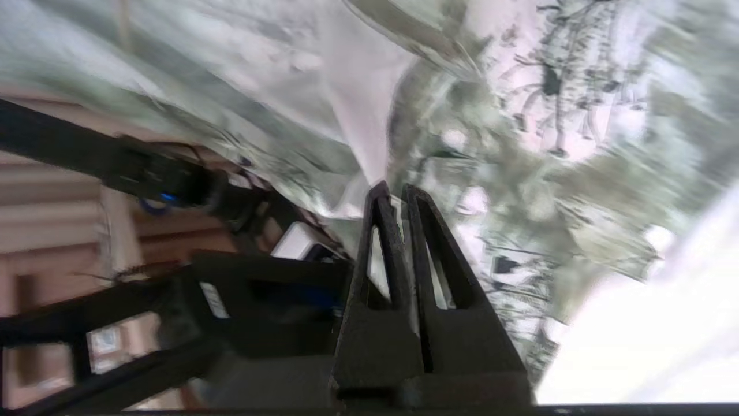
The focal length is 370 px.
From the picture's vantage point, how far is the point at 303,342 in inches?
12.93

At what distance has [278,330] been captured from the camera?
12.77 inches
